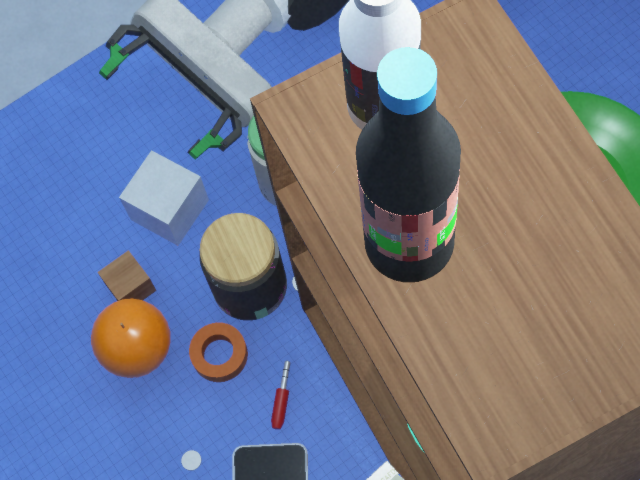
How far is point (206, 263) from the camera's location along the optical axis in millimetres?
1267

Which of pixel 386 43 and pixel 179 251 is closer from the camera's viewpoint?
pixel 386 43

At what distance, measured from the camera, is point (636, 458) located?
1.073 meters

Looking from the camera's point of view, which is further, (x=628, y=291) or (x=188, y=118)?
(x=188, y=118)

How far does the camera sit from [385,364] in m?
1.016

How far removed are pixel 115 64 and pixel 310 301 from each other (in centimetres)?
30.6

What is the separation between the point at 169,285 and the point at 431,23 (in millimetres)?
533

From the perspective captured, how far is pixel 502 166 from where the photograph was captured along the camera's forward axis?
0.905m

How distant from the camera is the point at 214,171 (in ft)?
4.684

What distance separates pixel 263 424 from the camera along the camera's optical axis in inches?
52.07

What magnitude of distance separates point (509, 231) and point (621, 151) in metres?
0.550

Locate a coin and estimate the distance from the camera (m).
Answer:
[191,460], 1.312 m

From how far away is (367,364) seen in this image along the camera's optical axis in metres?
1.174

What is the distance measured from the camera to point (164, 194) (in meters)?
1.355

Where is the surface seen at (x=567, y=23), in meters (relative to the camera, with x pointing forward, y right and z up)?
(1.465, 0.272, 0.238)

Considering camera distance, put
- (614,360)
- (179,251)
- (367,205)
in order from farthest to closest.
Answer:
(179,251)
(614,360)
(367,205)

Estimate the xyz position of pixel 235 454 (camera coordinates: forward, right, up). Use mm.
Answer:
(1305, -83, -210)

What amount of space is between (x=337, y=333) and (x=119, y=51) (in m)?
0.374
